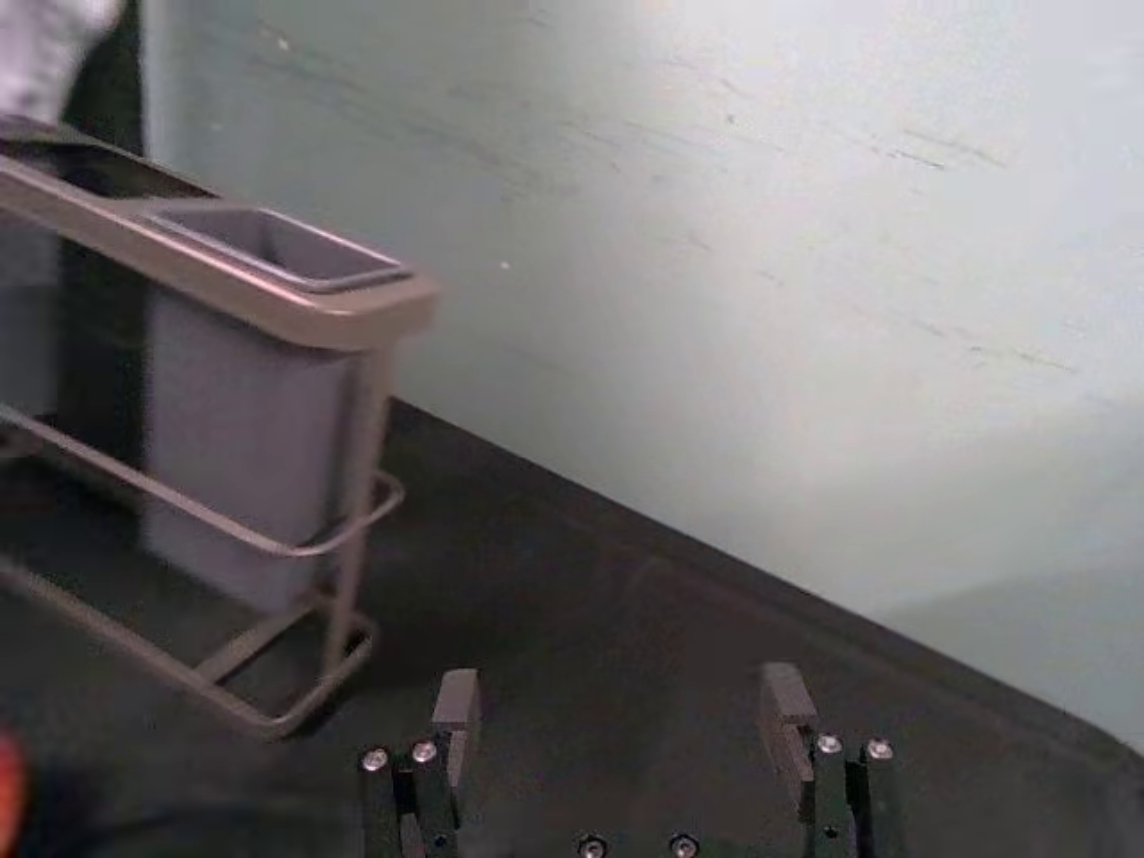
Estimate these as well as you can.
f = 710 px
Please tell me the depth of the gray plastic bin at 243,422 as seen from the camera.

0.212 m

